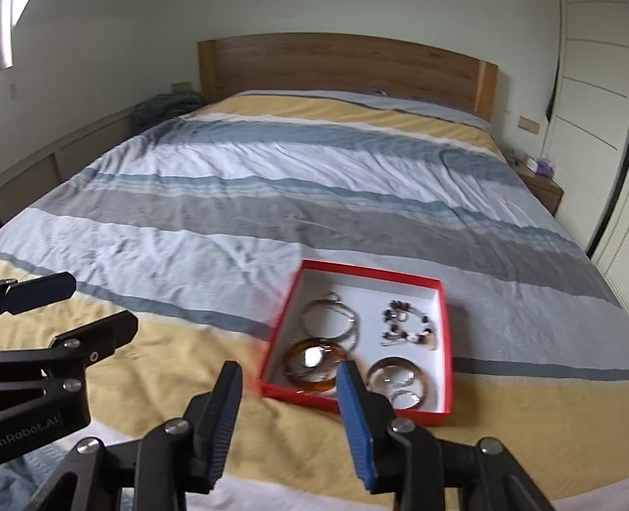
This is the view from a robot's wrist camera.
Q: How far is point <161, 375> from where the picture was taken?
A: Approximately 29.7 cm.
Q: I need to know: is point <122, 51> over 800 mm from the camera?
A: yes
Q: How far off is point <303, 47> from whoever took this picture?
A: Maybe 152.4 cm.
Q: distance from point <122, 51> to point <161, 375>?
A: Roughly 212.8 cm.
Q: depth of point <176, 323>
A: The depth is 36.4 cm.
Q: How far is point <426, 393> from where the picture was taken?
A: 30.7 cm from the camera.
